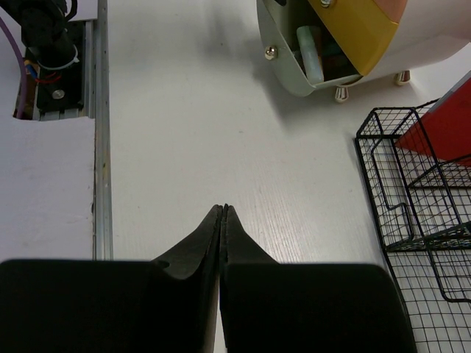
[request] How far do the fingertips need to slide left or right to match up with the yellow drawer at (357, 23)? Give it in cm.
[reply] Something like 16.0 cm to the right.
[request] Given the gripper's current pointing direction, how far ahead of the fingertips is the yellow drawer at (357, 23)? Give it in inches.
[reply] 12.1 in.
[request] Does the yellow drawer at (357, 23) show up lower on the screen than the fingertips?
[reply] No.
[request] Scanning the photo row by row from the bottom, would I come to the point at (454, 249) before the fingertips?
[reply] Yes.
